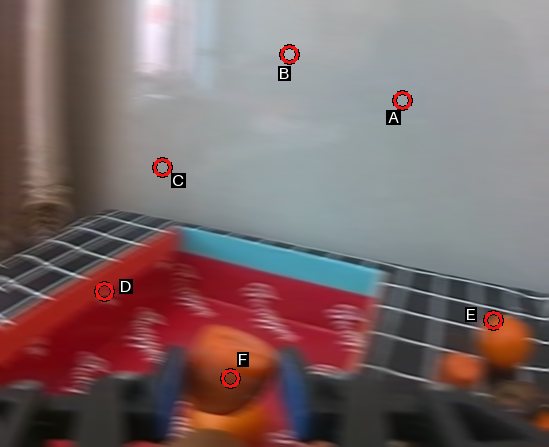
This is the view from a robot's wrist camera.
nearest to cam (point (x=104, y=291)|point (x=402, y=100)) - Point (x=104, y=291).
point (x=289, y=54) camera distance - 50 cm.
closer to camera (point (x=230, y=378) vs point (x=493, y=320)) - Point (x=230, y=378).
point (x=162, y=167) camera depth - 59 cm.
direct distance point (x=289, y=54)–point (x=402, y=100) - 13 cm.
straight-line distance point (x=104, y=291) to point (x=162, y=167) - 33 cm.
